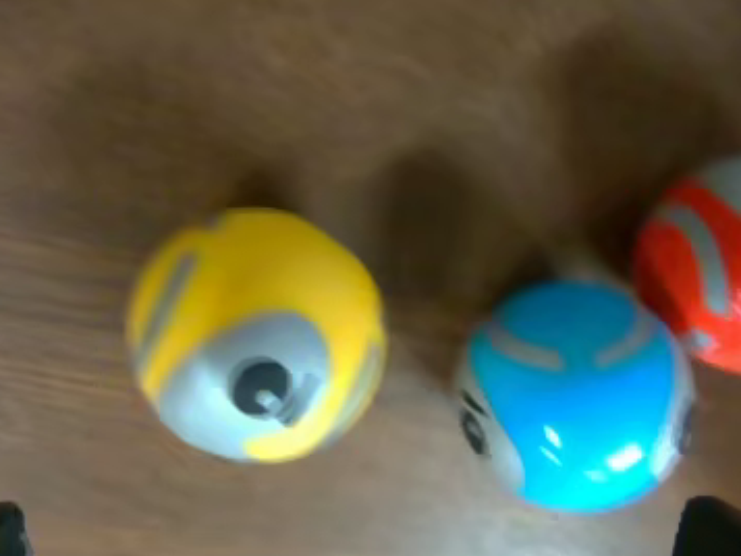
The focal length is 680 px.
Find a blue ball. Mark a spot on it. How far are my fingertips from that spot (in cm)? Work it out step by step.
Where the fingertips would meet: pixel (354, 536), depth ≈ 9.5 cm
Blue ball: pixel (578, 391), depth ≈ 15.4 cm
Forward = object depth - fingertip depth = 15.4 - 9.5 = 5.9 cm
Right of the fingertips ≈ 5.0 cm
Down from the fingertips ≈ -1.3 cm
Straight-line distance = sqrt(forward^2 + right^2 + down^2) = sqrt(5.9^2 + 5.0^2 + (-1.3)^2) = 7.8 cm
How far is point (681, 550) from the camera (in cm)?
9.5
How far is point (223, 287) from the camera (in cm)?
13.4
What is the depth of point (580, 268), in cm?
20.8
